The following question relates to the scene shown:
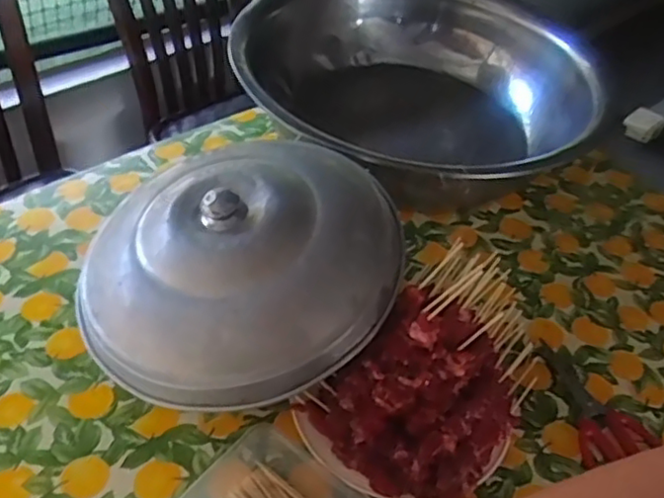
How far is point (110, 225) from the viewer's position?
0.77 m

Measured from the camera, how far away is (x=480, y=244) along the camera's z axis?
1.01m

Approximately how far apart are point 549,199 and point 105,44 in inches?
46.79

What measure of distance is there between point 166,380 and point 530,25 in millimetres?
990

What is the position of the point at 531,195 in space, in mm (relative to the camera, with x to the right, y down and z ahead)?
(337, -91, 1110)

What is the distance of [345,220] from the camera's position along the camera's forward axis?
71.6cm

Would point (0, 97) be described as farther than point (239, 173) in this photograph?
Yes

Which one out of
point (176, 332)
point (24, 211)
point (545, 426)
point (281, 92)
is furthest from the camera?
point (281, 92)

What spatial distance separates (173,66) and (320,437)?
1.23 meters

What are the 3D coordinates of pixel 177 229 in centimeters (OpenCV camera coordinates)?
(-16.2, -2.0, 68.7)

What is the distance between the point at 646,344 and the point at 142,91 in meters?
1.27

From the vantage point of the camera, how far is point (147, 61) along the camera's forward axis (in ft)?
5.29

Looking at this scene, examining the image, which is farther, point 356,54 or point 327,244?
point 356,54

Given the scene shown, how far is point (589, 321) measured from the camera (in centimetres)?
90.9

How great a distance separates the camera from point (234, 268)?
636 mm

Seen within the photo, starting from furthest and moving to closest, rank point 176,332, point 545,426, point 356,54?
point 356,54, point 545,426, point 176,332

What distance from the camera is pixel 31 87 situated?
4.514 feet

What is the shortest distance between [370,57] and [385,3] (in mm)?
106

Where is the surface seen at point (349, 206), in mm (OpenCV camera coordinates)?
(19, -48, 734)

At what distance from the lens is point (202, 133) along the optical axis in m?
1.11

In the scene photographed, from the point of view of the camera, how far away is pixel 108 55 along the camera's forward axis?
5.584 feet

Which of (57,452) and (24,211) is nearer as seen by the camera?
(57,452)

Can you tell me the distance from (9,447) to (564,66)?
1049 millimetres
